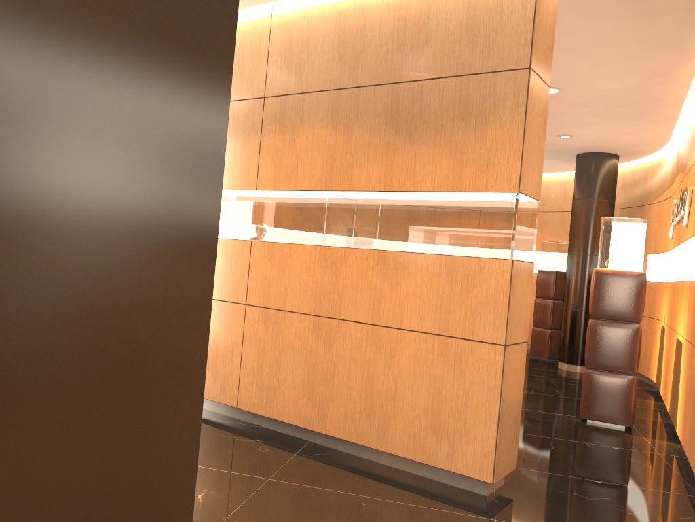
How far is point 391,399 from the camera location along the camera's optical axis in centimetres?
402

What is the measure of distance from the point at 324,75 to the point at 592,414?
403 cm

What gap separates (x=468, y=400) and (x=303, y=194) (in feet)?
6.32

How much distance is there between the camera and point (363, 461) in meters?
4.12

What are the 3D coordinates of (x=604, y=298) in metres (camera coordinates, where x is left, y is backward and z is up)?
(-2.46, -5.77, -0.36)

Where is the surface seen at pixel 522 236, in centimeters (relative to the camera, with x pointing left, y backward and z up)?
(-108, -371, 15)

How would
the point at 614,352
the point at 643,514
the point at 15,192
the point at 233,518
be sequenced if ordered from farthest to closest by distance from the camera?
1. the point at 614,352
2. the point at 643,514
3. the point at 233,518
4. the point at 15,192

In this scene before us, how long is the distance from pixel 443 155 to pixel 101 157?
3.41 meters

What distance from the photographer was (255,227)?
4812 mm

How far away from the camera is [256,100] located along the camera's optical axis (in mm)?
4870

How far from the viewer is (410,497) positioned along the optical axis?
3541 millimetres

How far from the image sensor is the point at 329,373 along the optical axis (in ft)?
14.2

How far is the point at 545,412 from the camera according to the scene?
6137 millimetres

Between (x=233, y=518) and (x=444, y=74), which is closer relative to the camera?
(x=233, y=518)

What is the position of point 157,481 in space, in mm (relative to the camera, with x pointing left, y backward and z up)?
(238, -752, -275)

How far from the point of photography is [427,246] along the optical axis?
393cm

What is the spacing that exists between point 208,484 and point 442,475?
1460 mm

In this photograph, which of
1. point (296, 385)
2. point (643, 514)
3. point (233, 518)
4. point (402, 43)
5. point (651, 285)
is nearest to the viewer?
point (233, 518)

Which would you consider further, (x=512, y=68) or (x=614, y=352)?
(x=614, y=352)

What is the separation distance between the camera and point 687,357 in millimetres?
5021

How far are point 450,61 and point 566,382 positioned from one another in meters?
5.56

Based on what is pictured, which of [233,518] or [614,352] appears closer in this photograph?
[233,518]

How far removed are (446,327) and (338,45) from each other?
7.22 ft
